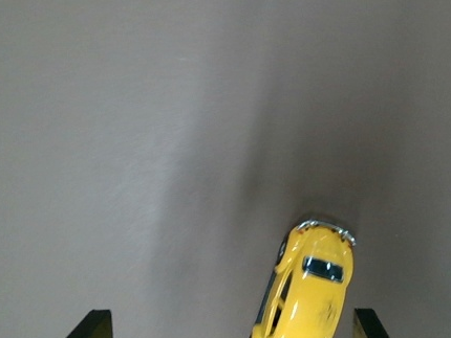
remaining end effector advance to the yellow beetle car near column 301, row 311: 0.058 m
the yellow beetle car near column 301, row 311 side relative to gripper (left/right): right
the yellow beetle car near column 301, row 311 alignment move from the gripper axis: right by 0.034 m, down by 0.025 m
